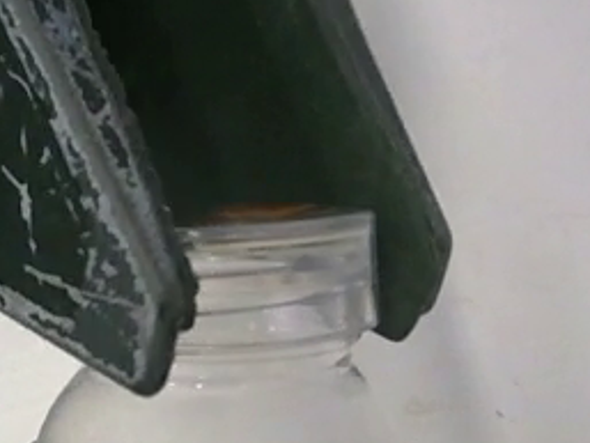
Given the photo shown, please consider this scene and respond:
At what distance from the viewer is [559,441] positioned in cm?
29.1

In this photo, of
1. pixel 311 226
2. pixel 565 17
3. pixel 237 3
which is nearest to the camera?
pixel 311 226

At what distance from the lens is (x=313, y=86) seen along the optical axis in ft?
0.430

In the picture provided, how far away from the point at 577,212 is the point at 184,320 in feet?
0.864

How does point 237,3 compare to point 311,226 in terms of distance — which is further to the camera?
point 237,3

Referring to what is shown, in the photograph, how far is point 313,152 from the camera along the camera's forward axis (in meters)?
0.132

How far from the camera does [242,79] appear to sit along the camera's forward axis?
139mm

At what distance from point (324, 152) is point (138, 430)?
0.170ft

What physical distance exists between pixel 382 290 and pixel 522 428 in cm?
18.9

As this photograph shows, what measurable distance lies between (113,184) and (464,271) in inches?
9.84

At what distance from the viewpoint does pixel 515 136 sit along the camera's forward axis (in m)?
0.344

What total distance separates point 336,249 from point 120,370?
0.028 meters

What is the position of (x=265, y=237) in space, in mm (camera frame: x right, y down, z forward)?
(-3, 2, 96)

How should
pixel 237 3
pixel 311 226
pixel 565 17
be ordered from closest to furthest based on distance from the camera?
pixel 311 226 → pixel 237 3 → pixel 565 17

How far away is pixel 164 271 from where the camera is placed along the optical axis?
0.086 meters

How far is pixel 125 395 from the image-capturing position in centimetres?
9.9

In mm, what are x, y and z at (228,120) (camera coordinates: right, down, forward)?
(-10, -15, 141)

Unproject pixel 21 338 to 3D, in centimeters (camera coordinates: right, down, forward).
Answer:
(-11.0, 4.7, 35.0)

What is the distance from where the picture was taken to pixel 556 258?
32.0 centimetres

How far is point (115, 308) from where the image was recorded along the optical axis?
8.8 centimetres

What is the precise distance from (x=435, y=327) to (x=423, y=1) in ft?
0.459

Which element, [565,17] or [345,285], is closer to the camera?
[345,285]

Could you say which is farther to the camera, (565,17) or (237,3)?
(565,17)
